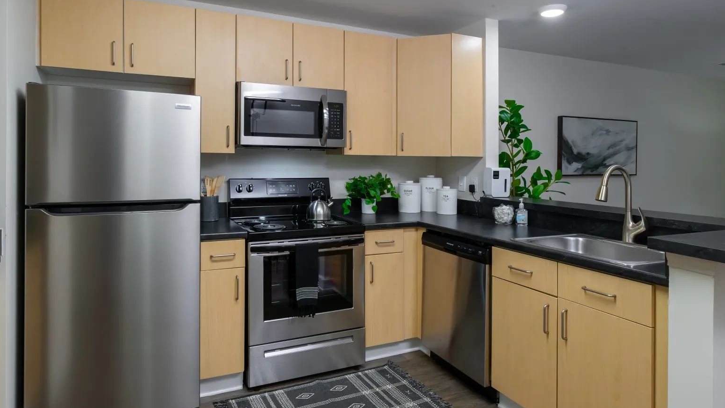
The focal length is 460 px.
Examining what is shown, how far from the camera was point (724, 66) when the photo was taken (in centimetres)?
527

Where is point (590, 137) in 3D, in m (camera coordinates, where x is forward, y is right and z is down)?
(4.79, 2.27, -0.67)

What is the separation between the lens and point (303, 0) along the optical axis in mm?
2949

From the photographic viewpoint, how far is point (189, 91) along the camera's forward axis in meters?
2.86

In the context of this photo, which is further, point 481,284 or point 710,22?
point 710,22

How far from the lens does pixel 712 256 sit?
1.29 metres

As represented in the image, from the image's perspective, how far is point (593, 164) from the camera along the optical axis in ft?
15.8

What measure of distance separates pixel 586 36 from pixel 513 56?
599 millimetres

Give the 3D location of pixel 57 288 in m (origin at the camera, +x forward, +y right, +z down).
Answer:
(1.91, -1.35, 0.37)

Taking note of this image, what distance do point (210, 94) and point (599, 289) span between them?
2.23 m

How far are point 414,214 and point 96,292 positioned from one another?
2.15 meters

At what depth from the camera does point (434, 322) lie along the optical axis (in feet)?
9.46

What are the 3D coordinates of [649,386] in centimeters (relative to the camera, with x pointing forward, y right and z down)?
(165, 99, 64)

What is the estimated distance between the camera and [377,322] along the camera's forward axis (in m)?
2.93

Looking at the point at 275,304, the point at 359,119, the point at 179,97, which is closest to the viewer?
the point at 179,97

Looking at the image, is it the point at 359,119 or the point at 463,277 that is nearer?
the point at 463,277

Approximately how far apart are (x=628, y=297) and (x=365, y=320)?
1.54 meters

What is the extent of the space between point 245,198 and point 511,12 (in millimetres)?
2239

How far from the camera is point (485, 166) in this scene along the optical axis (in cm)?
341

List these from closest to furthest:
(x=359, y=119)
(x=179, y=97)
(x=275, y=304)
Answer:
(x=179, y=97)
(x=275, y=304)
(x=359, y=119)

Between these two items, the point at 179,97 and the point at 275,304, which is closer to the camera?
the point at 179,97

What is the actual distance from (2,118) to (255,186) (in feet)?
4.95

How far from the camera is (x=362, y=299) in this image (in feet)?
9.32
